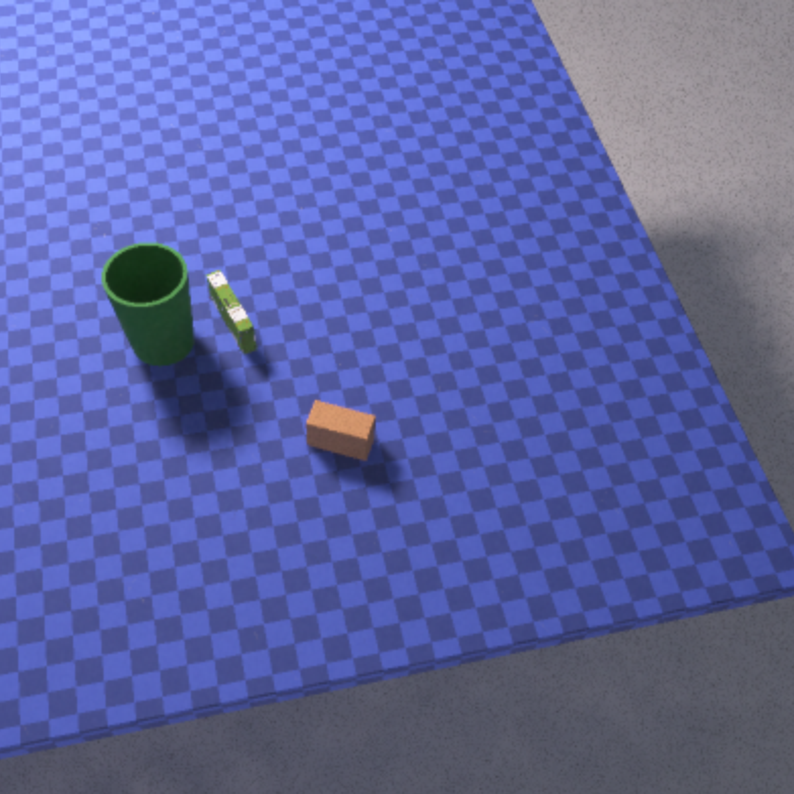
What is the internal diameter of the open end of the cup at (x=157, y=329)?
Approx. 7.9 cm
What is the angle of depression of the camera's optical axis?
Approx. 55°
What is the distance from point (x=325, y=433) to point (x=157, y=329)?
Approx. 21.0 cm
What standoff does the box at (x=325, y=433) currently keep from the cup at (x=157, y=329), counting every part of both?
Approx. 16.8 cm
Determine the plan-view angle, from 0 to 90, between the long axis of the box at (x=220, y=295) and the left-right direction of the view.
Approx. 61°
